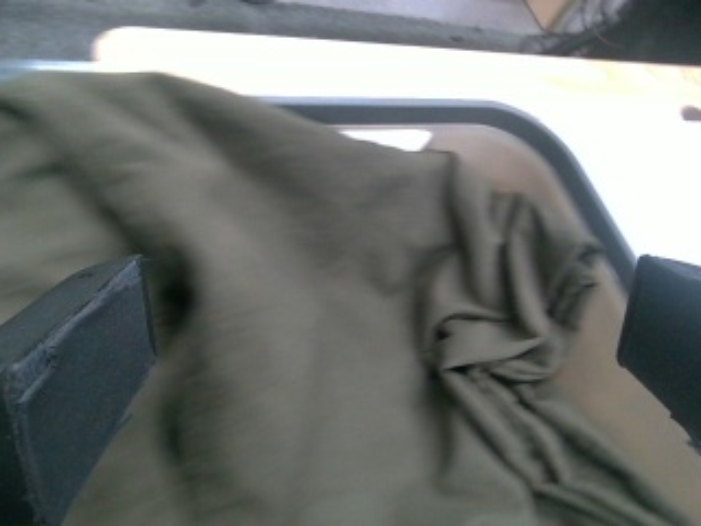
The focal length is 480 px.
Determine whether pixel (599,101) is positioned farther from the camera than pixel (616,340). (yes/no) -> Yes
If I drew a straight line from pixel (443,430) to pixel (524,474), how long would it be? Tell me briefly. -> The real-world distance between pixel (443,430) and pixel (524,474) is approximately 34 millimetres.
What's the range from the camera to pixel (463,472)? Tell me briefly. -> The depth of pixel (463,472) is 181 millimetres.
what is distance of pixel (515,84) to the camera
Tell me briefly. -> From the viewpoint of this photo, pixel (515,84) is 424 millimetres away.
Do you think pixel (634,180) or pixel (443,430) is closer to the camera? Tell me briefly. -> Between pixel (443,430) and pixel (634,180), the nearer to the camera turns out to be pixel (443,430).
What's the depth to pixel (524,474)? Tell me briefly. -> The range from the camera to pixel (524,474) is 186 millimetres.
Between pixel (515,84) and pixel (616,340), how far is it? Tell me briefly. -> The vector from pixel (616,340) to pixel (515,84) has a length of 296 millimetres.
